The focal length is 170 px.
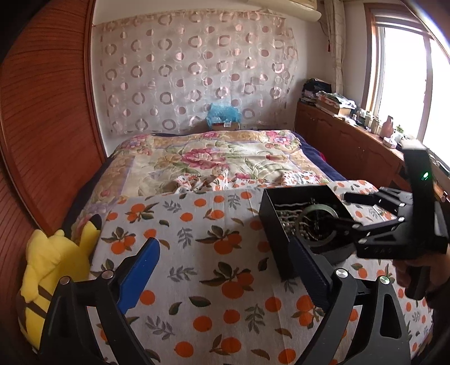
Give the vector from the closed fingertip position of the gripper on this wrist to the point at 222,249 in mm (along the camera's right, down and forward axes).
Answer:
(-3, 48, 107)

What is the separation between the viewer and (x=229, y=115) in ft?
5.974

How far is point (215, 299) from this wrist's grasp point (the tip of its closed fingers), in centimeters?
10.8

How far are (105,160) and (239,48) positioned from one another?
1.717 meters

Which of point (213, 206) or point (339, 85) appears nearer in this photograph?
point (213, 206)

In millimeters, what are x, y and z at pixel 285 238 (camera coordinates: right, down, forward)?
(72, 56, 190)

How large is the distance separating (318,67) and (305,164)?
169.5cm

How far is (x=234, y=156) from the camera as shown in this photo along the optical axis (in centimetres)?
105.2

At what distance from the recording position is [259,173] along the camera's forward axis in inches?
35.65

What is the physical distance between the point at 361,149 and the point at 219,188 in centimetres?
132.3

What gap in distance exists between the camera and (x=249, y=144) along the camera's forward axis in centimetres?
120.2

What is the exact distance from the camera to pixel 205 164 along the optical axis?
964mm

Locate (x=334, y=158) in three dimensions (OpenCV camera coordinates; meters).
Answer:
(1.118, -0.332, 1.478)

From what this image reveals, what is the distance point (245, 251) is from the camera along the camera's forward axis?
236mm

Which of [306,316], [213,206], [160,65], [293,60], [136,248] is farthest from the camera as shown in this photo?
[293,60]

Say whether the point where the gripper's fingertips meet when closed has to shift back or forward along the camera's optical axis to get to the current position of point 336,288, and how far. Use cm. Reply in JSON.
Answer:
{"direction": "back", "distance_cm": 7.3}

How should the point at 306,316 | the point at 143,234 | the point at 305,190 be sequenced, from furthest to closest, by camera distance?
the point at 305,190 → the point at 143,234 → the point at 306,316

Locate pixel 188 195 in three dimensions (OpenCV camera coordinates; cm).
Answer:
(-6.8, 0.8, 32.3)

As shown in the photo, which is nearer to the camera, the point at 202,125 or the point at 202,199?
the point at 202,199

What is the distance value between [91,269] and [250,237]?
0.256m

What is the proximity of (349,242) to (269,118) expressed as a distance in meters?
2.047

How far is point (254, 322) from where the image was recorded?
15.5 cm

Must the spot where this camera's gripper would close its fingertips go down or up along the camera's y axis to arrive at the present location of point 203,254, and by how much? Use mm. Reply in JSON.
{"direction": "down", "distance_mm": 54}

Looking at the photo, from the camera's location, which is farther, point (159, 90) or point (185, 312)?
point (159, 90)

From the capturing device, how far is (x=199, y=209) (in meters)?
0.299

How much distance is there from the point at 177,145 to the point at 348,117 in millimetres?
1663

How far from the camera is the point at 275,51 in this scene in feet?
4.677
